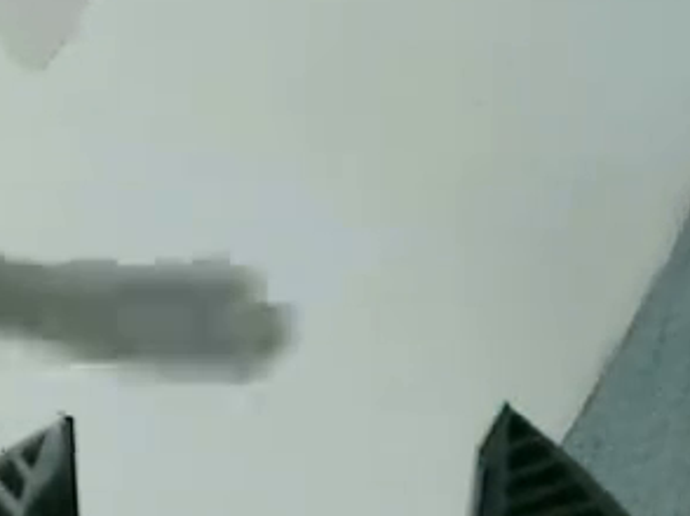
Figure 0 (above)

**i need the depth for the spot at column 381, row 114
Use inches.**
22.3

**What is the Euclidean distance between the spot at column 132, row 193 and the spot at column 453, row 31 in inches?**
7.6

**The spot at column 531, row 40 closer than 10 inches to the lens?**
nope

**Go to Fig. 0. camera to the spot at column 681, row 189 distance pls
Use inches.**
24.0

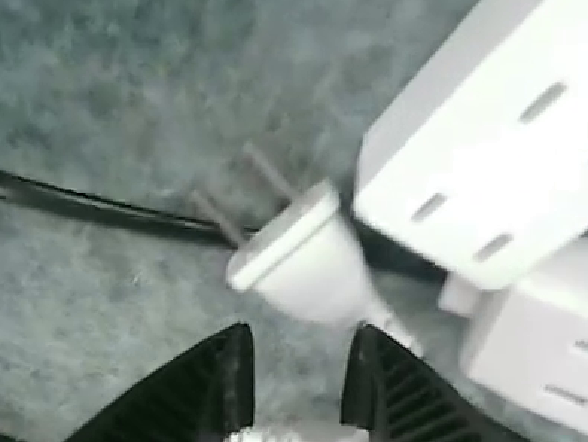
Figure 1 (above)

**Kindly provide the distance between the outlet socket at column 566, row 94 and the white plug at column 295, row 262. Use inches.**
2.1

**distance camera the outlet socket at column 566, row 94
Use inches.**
3.2

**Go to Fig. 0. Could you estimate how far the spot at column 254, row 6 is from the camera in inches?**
21.7

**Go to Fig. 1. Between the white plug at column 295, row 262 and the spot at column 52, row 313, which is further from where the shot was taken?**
spot at column 52, row 313

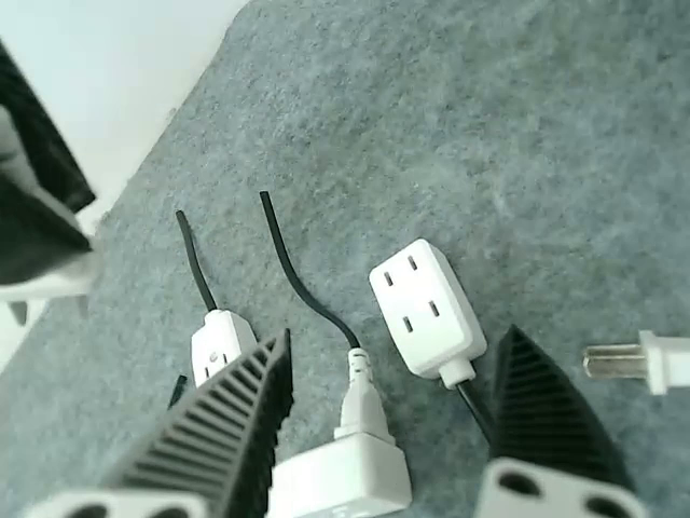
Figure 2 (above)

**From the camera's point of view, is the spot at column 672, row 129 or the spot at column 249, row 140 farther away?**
spot at column 249, row 140

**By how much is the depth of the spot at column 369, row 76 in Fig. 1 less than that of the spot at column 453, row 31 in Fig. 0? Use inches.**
18.7

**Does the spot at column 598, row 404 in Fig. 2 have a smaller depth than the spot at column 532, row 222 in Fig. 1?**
nope

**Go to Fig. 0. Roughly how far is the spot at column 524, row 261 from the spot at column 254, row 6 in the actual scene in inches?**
7.7

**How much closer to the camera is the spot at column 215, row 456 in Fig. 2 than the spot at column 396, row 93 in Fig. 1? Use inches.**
1.2

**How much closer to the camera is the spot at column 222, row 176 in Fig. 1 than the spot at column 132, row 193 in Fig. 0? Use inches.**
15.8

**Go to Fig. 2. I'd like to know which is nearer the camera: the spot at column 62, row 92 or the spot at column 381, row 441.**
spot at column 381, row 441

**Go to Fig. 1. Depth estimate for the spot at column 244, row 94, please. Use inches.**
4.5

